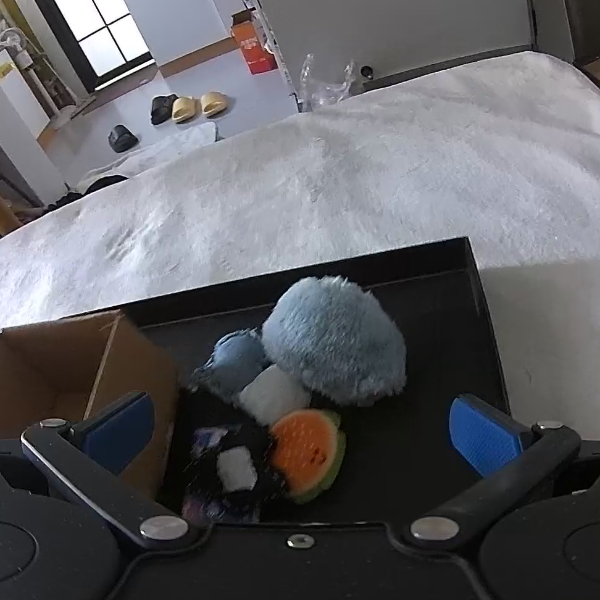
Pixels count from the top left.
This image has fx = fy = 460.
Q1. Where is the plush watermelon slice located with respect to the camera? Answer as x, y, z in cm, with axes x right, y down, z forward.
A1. [0.5, 9.0, 24.2]

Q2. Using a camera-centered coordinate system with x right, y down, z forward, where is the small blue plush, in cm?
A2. [-4.6, 5.2, 31.9]

